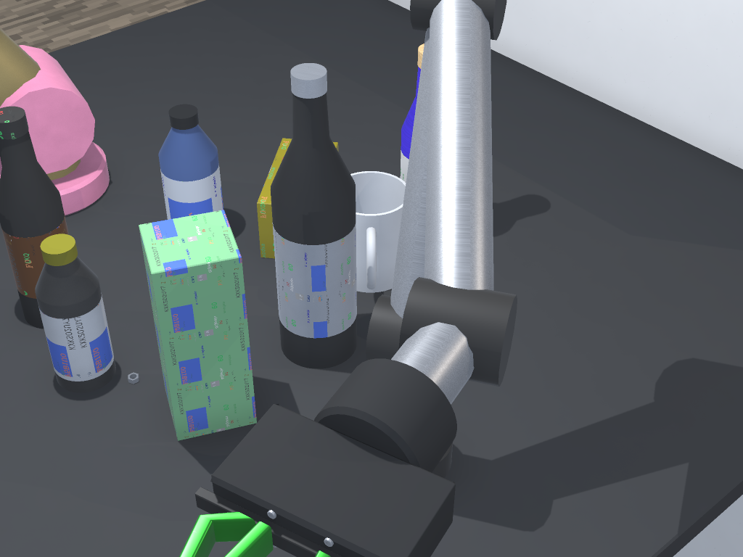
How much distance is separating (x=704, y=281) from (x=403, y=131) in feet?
1.180

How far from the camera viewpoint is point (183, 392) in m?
0.952

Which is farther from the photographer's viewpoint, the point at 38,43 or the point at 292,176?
the point at 38,43

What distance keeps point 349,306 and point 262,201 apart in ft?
0.616

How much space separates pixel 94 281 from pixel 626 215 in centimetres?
61.5

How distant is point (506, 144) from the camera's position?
138.4cm

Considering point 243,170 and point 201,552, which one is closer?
point 201,552

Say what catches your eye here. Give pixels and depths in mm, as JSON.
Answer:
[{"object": "bottle", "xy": [189, 167], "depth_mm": 1131}]

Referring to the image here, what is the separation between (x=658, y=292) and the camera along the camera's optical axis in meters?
1.152

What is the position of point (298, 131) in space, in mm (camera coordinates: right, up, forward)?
(-62, 124, 924)

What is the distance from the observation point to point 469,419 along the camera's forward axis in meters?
1.007

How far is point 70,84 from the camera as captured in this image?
1219mm

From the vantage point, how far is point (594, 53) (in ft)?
4.735

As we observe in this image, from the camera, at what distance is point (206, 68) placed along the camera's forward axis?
5.059 ft

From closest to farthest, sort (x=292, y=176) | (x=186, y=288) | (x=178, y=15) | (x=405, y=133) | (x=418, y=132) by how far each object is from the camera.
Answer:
1. (x=418, y=132)
2. (x=186, y=288)
3. (x=292, y=176)
4. (x=405, y=133)
5. (x=178, y=15)

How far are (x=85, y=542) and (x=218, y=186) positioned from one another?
0.423 metres

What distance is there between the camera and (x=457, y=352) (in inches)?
25.21

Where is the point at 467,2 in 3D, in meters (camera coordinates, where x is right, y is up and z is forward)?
(0.069, 0.197, 0.780)
